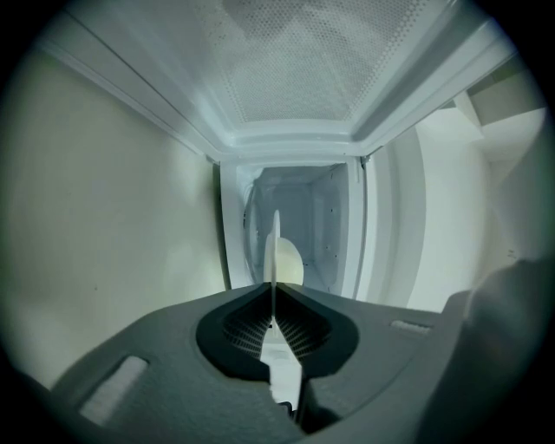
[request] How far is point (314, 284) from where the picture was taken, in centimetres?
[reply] 33.4
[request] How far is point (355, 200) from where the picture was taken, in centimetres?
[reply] 19.3
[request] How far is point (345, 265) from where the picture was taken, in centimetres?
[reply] 20.8
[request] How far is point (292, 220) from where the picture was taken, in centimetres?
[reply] 46.3
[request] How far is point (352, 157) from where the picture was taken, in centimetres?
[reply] 18.2
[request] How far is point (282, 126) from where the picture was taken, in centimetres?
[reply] 12.4
